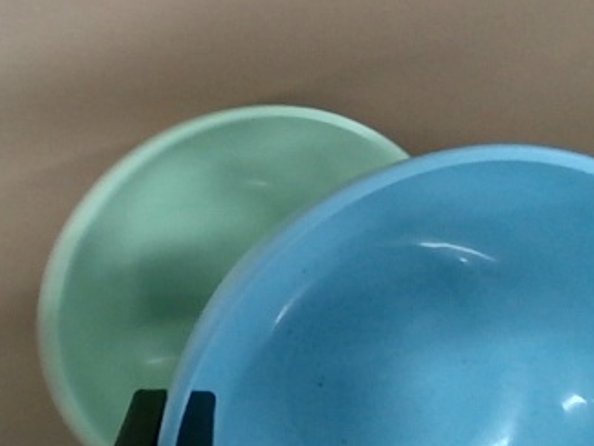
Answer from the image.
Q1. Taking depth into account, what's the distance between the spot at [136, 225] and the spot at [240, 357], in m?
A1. 0.093 m

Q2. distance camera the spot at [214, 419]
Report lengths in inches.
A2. 6.5 in

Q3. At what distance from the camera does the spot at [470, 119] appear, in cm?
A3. 28.2 cm

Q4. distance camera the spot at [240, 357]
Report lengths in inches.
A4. 6.5 in

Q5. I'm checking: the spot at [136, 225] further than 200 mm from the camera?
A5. Yes

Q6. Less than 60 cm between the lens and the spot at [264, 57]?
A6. Yes

